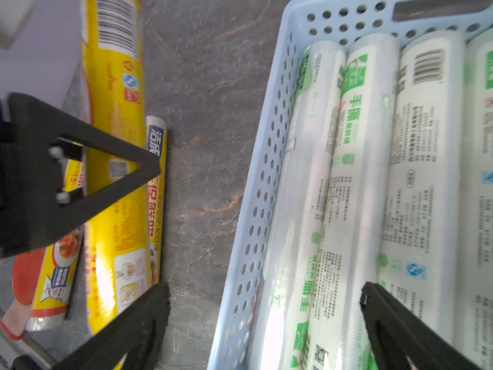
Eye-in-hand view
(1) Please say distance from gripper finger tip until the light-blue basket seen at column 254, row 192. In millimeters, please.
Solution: 87
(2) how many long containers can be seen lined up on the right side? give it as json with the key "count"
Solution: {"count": 4}
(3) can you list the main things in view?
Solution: light-blue basket, white tubes, yellow tubes, black gripper parts
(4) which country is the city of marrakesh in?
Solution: marrakesh is in morocco.
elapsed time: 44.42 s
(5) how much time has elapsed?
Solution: 44.42 s
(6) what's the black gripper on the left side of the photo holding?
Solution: it's holding a yellow tube-shaped package.
